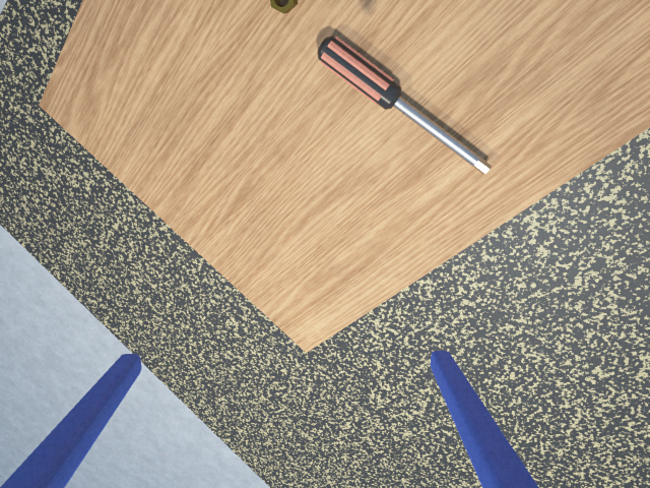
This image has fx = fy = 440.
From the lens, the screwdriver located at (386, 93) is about 284 mm away.
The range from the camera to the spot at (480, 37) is 269 mm.
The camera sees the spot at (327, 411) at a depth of 480 mm.
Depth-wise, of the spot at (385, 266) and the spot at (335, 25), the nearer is the spot at (335, 25).
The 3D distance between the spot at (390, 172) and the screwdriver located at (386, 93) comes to 63 mm.
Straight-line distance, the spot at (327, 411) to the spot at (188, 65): 369 mm.
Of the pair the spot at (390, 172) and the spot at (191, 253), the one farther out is the spot at (191, 253).
